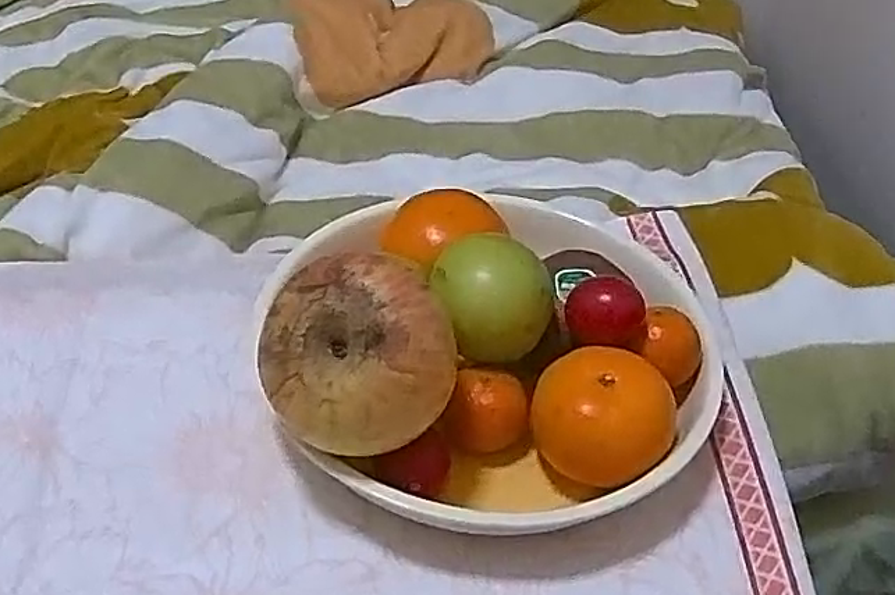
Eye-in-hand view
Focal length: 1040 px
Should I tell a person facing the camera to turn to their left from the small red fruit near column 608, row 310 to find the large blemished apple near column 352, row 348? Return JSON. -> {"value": "no"}
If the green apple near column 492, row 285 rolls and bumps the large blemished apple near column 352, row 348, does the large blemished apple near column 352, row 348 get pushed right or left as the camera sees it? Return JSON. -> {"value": "left"}
